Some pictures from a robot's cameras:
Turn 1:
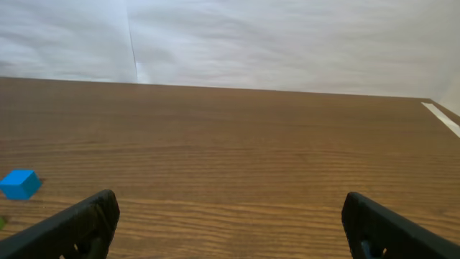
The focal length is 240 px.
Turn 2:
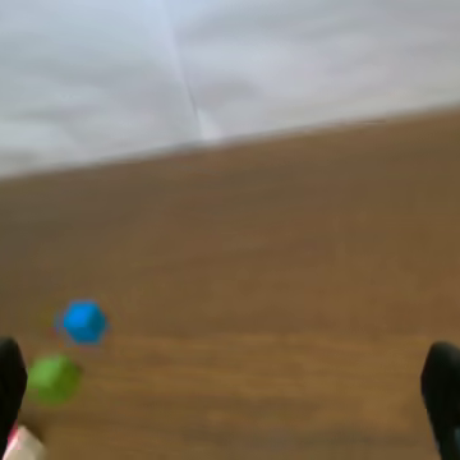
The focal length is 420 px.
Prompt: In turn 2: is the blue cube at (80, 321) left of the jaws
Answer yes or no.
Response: Yes

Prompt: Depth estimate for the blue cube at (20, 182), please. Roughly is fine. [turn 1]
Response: I'd say 29 centimetres.

